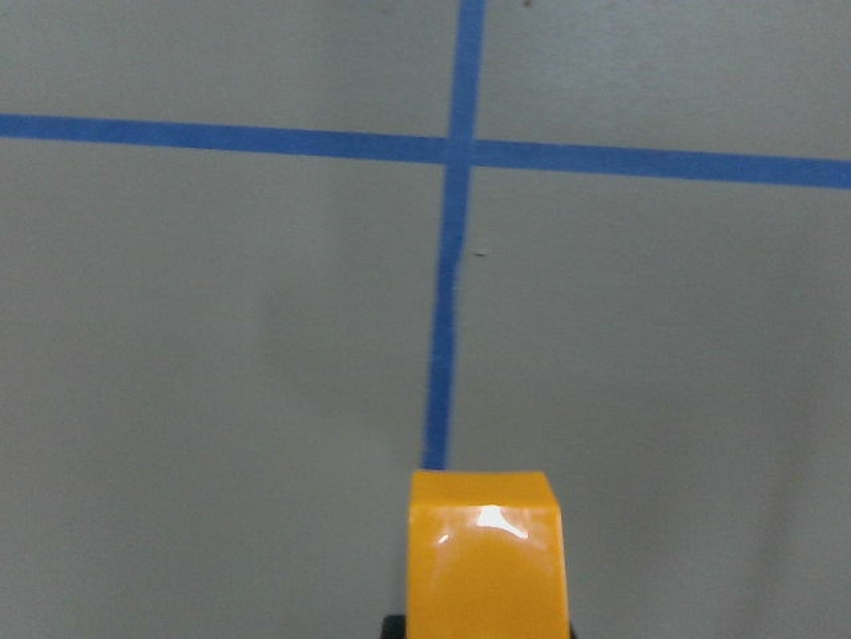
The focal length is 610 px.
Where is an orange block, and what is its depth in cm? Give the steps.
Position in the image: (486, 553)
Edges: (408, 555), (563, 555)
Apparent size = 563 - 408 = 155 px
Actual size ≈ 3.1 cm
Distance from the camera = focal length × actual size / apparent size = 610 × 3.1 / 155 = 12.2 cm
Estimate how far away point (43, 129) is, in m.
0.253
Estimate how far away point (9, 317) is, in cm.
25.6
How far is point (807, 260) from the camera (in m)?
0.219
